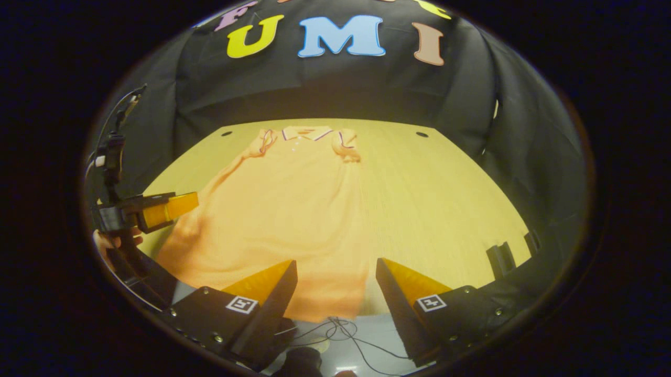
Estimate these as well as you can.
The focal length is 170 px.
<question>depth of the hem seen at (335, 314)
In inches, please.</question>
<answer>5.5 in</answer>
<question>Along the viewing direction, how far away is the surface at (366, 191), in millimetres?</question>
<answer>307 mm</answer>
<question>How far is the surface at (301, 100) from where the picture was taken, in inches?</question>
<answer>23.9 in</answer>
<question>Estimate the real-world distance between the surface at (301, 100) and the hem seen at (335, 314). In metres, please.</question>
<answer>0.781 m</answer>
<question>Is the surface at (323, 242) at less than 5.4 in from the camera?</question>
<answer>No</answer>
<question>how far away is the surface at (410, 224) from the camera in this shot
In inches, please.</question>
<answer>9.7 in</answer>
